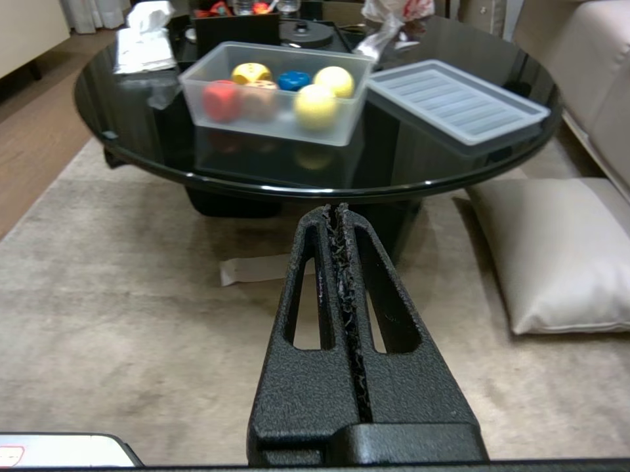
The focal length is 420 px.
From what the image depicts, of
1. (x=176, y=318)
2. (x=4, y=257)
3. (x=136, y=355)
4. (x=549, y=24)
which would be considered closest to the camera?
(x=136, y=355)

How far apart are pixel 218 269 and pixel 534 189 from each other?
0.80 m

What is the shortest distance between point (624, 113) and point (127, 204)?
130.5 cm

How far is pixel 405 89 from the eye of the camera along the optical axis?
2.562 feet

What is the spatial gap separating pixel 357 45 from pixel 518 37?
1.11m

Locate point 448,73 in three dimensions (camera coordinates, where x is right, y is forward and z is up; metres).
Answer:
(0.254, 0.832, 0.312)

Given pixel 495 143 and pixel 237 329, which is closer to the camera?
pixel 495 143

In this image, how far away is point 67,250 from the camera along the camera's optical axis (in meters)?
1.05

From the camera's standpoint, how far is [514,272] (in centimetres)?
93.7

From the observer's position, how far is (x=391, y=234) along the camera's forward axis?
80.9 cm

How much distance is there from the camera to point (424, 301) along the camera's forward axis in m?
0.96

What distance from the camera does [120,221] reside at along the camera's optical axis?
3.709 ft

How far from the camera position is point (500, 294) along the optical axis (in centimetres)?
99.6

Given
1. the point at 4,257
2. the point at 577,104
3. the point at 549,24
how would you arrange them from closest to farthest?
the point at 4,257 → the point at 577,104 → the point at 549,24

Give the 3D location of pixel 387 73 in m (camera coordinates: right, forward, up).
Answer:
(0.133, 0.805, 0.303)

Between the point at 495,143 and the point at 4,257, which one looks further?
the point at 4,257

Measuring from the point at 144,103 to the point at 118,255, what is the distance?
460mm

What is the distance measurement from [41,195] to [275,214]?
0.70m

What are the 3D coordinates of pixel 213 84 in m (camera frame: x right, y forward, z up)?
(-0.146, 0.607, 0.218)

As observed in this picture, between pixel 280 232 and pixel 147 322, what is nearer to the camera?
pixel 147 322

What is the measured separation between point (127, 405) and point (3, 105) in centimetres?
150.7

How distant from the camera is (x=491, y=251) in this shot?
104.8 centimetres

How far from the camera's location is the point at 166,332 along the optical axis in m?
0.88
